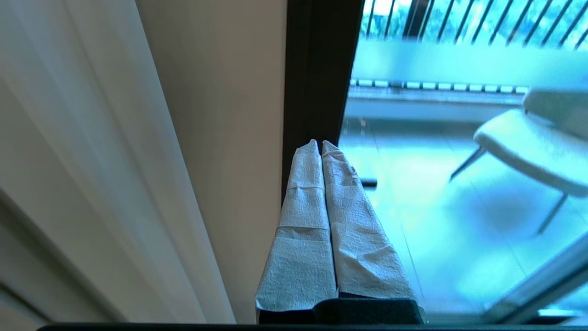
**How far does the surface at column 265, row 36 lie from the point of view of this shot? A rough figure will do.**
I'd estimate 35 centimetres.

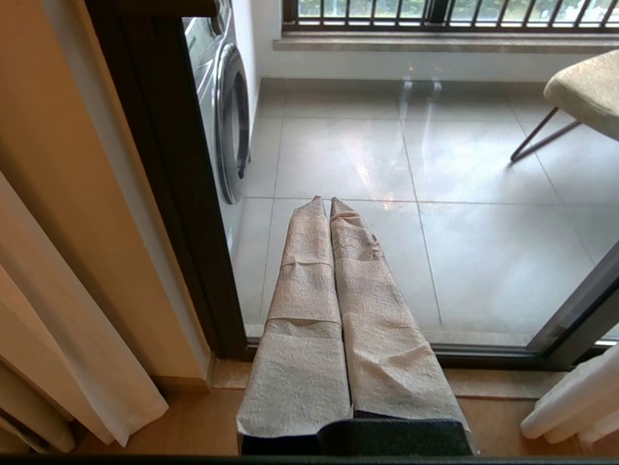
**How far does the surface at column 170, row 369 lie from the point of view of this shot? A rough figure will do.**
I'd estimate 107 centimetres.

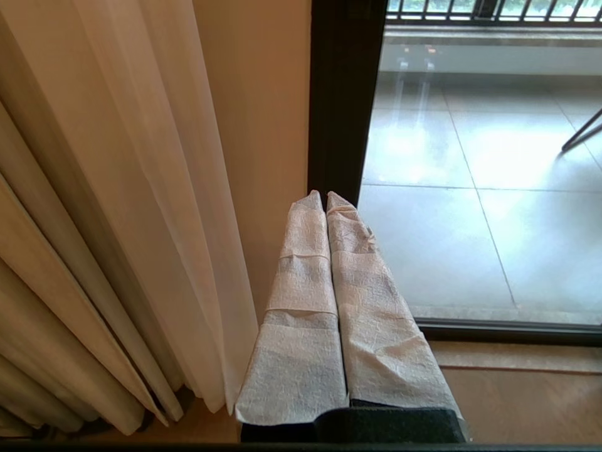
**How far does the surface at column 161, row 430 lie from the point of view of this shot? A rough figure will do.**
I'd estimate 110 centimetres.

